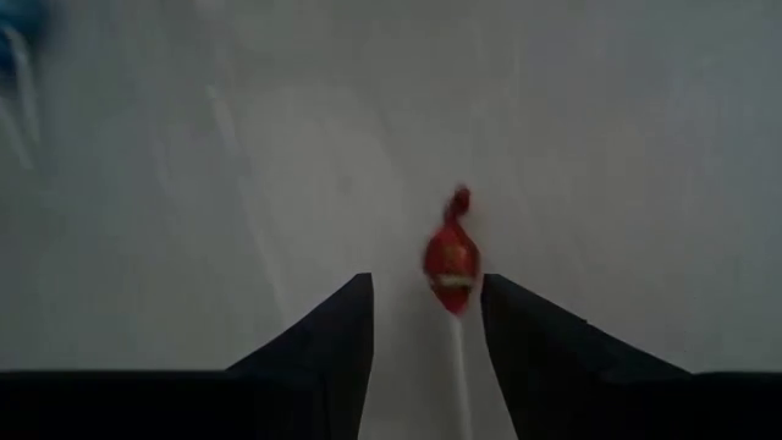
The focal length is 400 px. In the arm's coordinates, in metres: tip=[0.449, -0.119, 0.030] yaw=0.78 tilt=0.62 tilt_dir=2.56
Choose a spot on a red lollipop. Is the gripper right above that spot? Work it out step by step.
Red lollipop: pixel (451, 262)
Spot straight below the gripper: (438, 295)
Offset right in the image ≈ 0.005 m
Offset up in the image ≈ 0.012 m
Image right, in the arm's axes = (cos(yaw), sin(yaw)) = (cos(0.78), sin(0.78)) = (0.711, 0.703)
Image up, in the arm's axes = (-sin(yaw), cos(yaw)) = (-0.703, 0.711)
Move = offset right · image right + offset up · image up = 0.005 · (0.711, 0.703) + 0.012 · (-0.703, 0.711) = (-0.005, 0.012) m
Target = tip + move = (0.449, -0.119) + (-0.005, 0.012) = (0.444, -0.107) m
Distance to move = √((-0.005)² + 0.012²) = 0.013 m
Lined up (within 0.02 m)? 0.013 < 0.02, so yes
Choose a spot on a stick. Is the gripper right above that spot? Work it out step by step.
Stick: pixel (461, 362)
Spot straight below the gripper: (438, 295)
Offset right in the image ≈ 0.007 m
Offset up in the image ≈ -0.023 m
Image right, in the arm's axes = (cos(yaw), sin(yaw)) = (cos(0.78), sin(0.78)) = (0.711, 0.703)
Image up, in the arm's axes = (-sin(yaw), cos(yaw)) = (-0.703, 0.711)
Move = offset right · image right + offset up · image up = 0.007 · (0.711, 0.703) + (-0.023) · (-0.703, 0.711) = (0.021, -0.011) m
Target = tip + move = (0.449, -0.119) + (0.021, -0.011) = (0.470, -0.130) m
Distance to move = √(0.021² + (-0.011)²) = 0.024 m
Lined up (within 0.02 m)? 0.024 ≥ 0.02, so no
